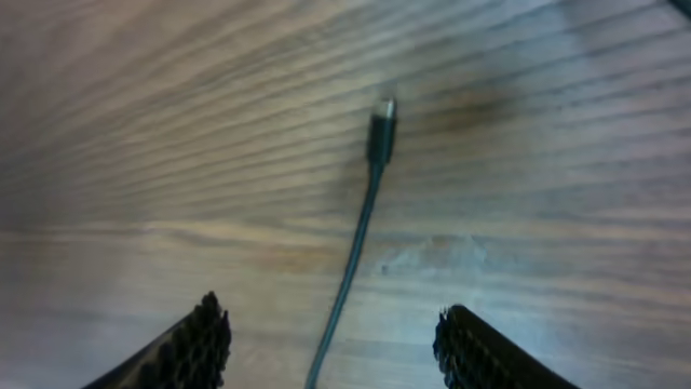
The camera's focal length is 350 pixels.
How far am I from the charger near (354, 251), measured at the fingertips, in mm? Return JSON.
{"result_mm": 83}
